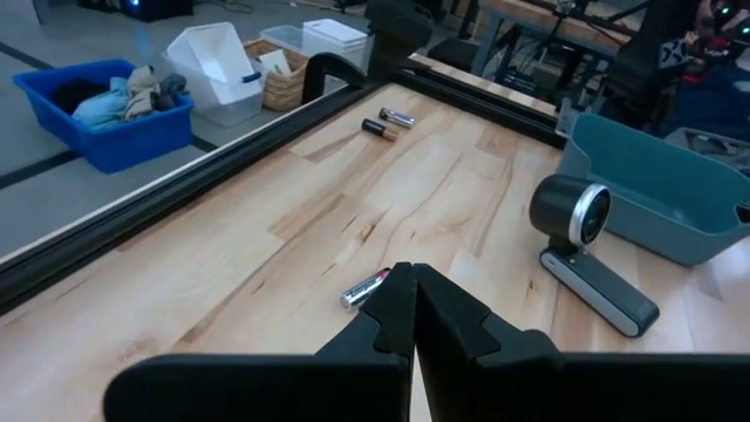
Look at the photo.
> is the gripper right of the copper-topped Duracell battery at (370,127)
Yes.
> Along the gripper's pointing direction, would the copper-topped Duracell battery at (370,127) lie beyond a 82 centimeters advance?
No.
